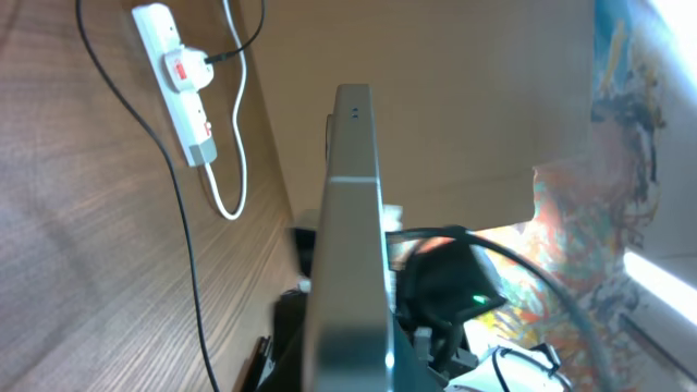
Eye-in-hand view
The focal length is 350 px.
Ranking the spot at pixel (395, 28) and the spot at pixel (335, 228) by depth, the farther comes out as the spot at pixel (395, 28).
The z-distance from the camera to the spot at pixel (443, 355) is 29.7 cm.
The depth of the spot at pixel (597, 298) is 288.2 cm.
